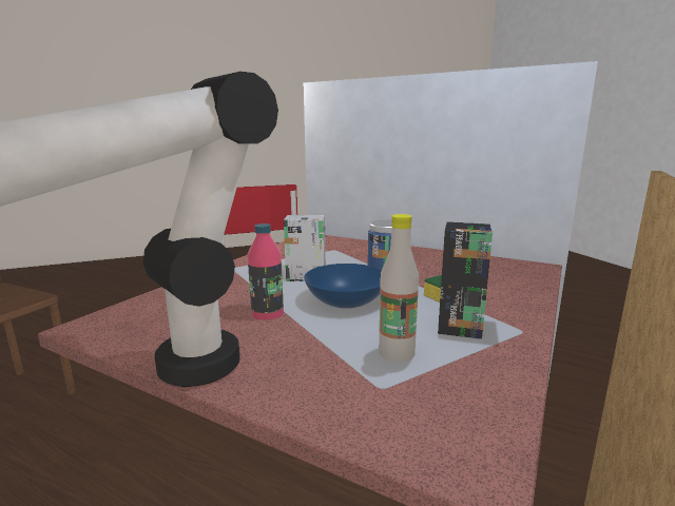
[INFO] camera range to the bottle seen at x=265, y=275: 79.2 cm.
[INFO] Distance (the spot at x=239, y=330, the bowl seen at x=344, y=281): 28.4 cm.
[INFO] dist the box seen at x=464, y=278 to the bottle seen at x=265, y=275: 36.4 cm.
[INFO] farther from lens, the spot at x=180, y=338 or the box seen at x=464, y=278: The box seen at x=464, y=278.
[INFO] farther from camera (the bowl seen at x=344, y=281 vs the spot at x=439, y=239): The spot at x=439, y=239.
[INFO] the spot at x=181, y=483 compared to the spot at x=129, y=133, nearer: The spot at x=129, y=133.
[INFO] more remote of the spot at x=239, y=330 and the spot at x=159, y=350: The spot at x=239, y=330.
